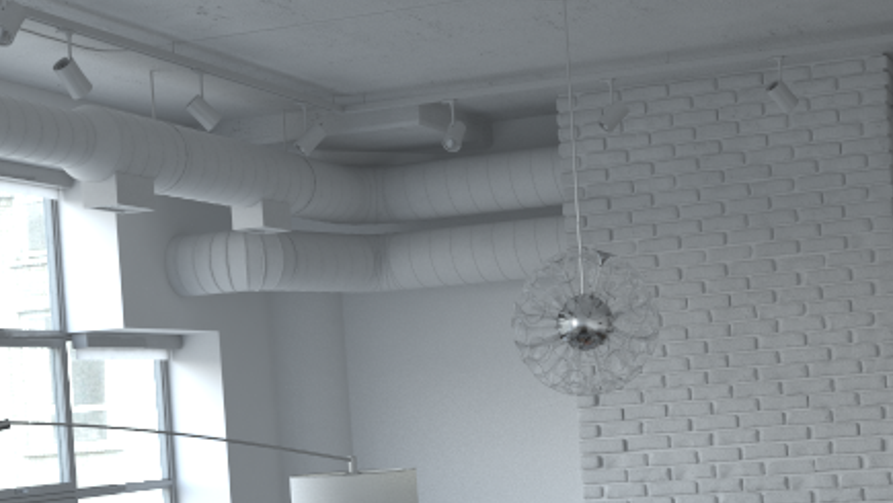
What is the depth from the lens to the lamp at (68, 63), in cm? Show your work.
Edge pixels: (66, 34), (90, 94)
True span parallel to the image plane ≈ 23.5 cm
Apparent span = √((90 − 66)² + (94 − 34)²) = 65 px
Focal length ≈ 1820 px
Distance from the camera = focal length × true span / apparent span = 1820 × 23.5 / 65 = 658.0 cm
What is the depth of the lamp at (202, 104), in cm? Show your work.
Edge pixels: (198, 73), (221, 122)
True span parallel to the image plane ≈ 22.4 cm
Apparent span = √((221 − 198)² + (122 − 73)²) = 54 px
Distance from the camera = focal length × true span / apparent span = 1820 × 22.4 / 54 = 755.0 cm
